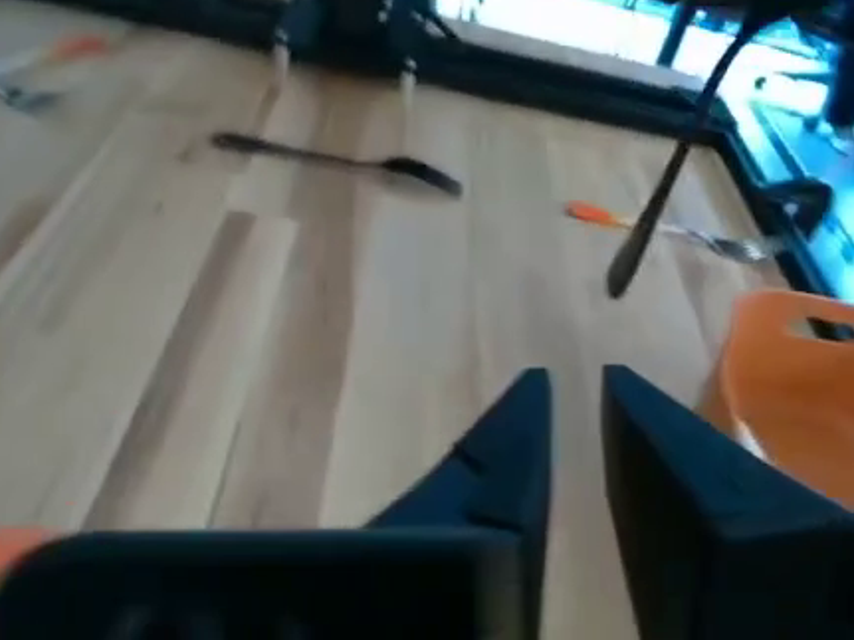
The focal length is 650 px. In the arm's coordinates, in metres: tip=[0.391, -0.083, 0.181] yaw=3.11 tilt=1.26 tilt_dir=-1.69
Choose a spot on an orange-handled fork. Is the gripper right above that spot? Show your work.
Orange-handled fork: pixel (740, 250)
Going straight down, the gripper lands: below the picture
Error right in the picture ≈ 0.220 m
Error up in the picture ≈ 0.348 m
Picture right, in the arm's axes = (cos(yaw), sin(yaw)) = (cos(3.11), sin(3.11)) = (-1.000, 0.032)
Picture up, in the arm's axes = (-sin(yaw), cos(yaw)) = (-0.032, -1.000)
Move = error right × picture right + error up × picture up = 0.220 × (-1.000, 0.032) + 0.348 × (-0.032, -1.000) = (-0.231, -0.341) m
New position = tip + move = (0.391, -0.083) + (-0.231, -0.341) = (0.160, -0.424) m
Length of the move = √((-0.231)² + (-0.341)²) = 0.412 m
Lined up (within 0.02 m)? 0.412 ≥ 0.02, so no
